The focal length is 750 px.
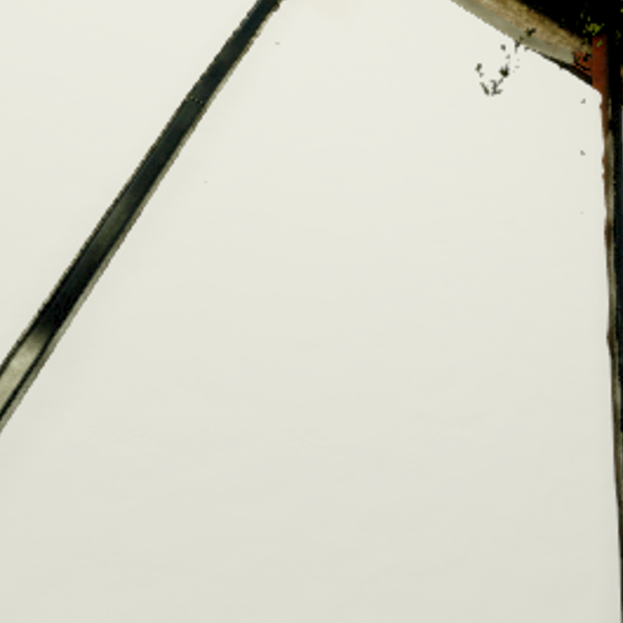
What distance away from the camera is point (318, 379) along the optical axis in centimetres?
261

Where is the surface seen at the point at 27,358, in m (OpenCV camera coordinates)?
(-0.75, 0.15, 2.19)

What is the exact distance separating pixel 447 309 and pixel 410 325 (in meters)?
0.25

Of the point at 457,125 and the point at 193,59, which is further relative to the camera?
the point at 457,125

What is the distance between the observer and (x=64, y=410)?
2216 millimetres

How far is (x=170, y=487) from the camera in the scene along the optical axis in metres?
2.17

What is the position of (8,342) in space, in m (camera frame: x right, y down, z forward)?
(-0.84, 0.11, 2.30)

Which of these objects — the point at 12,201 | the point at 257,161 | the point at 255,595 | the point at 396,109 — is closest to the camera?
the point at 255,595

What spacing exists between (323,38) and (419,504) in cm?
265

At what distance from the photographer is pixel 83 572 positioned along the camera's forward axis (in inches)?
76.0

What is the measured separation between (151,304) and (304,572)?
101cm

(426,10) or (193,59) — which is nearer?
(193,59)

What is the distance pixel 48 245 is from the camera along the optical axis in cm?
260

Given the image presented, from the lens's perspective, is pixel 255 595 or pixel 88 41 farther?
pixel 88 41

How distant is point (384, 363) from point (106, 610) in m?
1.31

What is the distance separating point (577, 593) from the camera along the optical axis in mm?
2393

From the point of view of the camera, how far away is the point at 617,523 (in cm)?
266

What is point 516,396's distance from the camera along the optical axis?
2.91 metres

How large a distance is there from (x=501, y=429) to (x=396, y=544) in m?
0.73

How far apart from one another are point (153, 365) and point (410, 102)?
7.51ft

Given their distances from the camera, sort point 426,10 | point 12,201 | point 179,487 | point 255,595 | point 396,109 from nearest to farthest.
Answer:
point 255,595
point 179,487
point 12,201
point 396,109
point 426,10

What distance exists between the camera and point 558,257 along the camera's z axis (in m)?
3.67

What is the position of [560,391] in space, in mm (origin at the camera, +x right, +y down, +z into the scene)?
(1060, 343, 3044)
